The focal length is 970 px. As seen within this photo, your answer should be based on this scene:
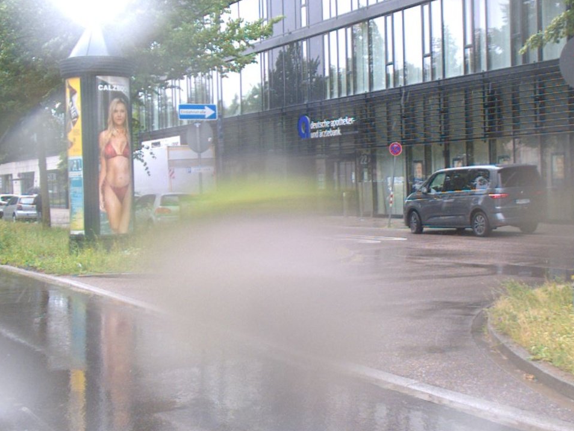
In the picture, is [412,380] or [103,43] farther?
[103,43]

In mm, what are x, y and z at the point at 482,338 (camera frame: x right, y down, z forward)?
(2007, 1201, 9947)

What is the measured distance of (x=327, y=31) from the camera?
1718 inches

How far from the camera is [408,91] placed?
3828cm

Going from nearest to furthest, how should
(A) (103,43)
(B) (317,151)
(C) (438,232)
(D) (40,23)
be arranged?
(A) (103,43) < (D) (40,23) < (C) (438,232) < (B) (317,151)

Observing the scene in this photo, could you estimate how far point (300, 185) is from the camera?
157ft

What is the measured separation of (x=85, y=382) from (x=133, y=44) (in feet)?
30.3

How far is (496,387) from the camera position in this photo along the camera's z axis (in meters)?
7.55

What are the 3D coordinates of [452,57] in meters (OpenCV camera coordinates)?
(6.16, -5.63, 36.08)

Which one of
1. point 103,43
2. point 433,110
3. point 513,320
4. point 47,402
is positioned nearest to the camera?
point 47,402

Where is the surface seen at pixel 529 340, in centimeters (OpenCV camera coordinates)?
(225, 111, 898)

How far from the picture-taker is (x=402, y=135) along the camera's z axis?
3825 centimetres

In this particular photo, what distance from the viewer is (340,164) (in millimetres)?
43706

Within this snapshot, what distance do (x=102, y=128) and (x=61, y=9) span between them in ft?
13.8

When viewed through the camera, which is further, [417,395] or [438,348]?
[438,348]

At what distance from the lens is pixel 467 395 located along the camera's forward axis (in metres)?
7.34

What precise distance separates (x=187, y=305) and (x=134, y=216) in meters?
9.69

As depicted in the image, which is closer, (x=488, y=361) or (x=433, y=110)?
(x=488, y=361)

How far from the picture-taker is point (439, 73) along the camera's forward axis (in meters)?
36.7

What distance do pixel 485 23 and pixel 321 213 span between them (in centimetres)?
1369

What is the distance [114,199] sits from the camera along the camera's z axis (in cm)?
2220

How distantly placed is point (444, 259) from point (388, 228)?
12.3m

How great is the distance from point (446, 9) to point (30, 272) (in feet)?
70.5
